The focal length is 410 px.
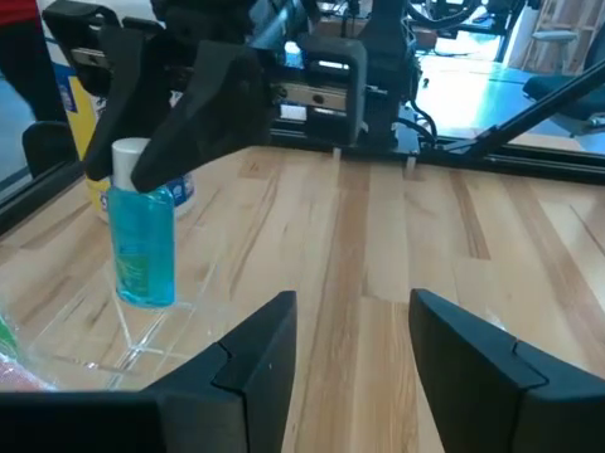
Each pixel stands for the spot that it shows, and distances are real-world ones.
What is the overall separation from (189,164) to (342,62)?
0.087 m

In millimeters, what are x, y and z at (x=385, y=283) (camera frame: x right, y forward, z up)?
(78, 379, -54)

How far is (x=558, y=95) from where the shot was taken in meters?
0.520

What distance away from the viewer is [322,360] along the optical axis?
0.307 meters

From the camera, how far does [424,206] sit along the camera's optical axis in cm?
49.9

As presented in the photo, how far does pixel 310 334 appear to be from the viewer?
328 millimetres

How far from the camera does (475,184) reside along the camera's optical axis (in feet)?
1.813

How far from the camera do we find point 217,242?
0.424 meters

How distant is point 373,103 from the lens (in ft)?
1.861

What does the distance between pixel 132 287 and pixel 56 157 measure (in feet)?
1.444

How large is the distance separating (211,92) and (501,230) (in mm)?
386

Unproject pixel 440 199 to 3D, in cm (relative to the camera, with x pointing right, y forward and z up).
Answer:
(17.7, 51.5, 3.5)

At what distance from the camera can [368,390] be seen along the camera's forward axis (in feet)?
0.939

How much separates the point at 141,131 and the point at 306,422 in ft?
0.670

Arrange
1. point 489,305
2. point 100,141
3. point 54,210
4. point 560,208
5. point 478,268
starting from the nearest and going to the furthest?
point 100,141 → point 489,305 → point 478,268 → point 54,210 → point 560,208

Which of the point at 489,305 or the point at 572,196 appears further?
the point at 572,196

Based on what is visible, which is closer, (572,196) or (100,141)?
(100,141)

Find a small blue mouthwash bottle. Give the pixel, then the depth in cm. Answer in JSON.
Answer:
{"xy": [144, 227], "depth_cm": 20.3}
